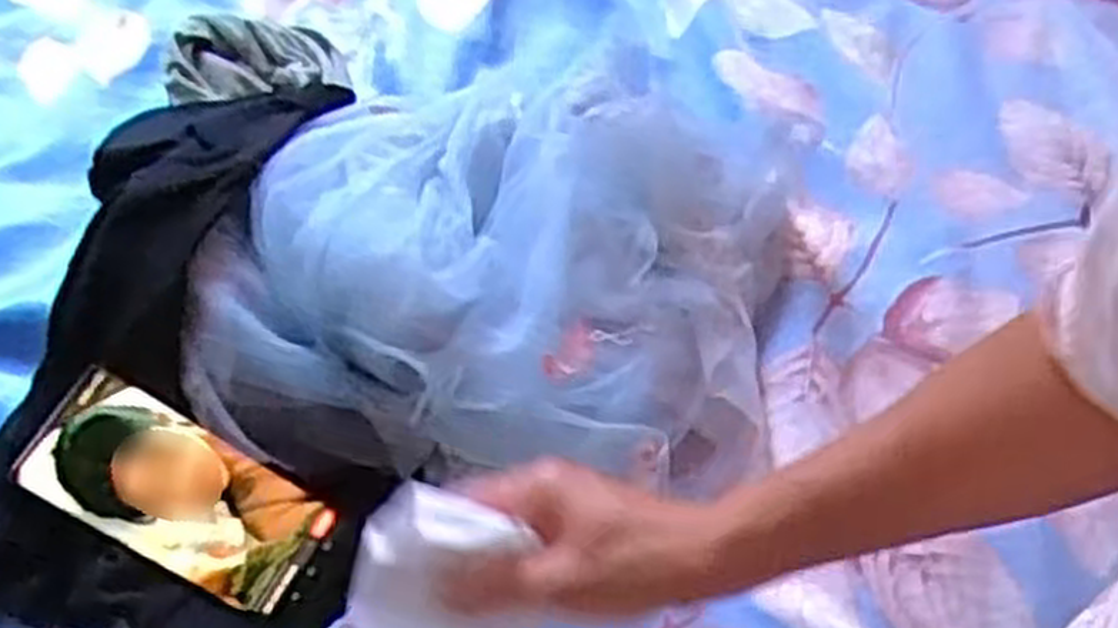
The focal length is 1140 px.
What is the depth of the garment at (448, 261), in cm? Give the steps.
Edges: (190, 276), (781, 276)
True size parallel to the image plane ≈ 34.8 cm
Apparent size = 781 - 190 = 591 px
Depth = focal length · true size / apparent size = 1140 · 34.8 / 591 = 67.1 cm
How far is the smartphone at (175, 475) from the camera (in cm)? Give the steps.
Edges: (46, 419), (315, 572)
True size parallel to the image plane ≈ 16.5 cm
Apparent size = √((315 - 46)² + (572 - 419)²) = 309 px
Depth = focal length · true size / apparent size = 1140 · 16.5 / 309 = 60.9 cm
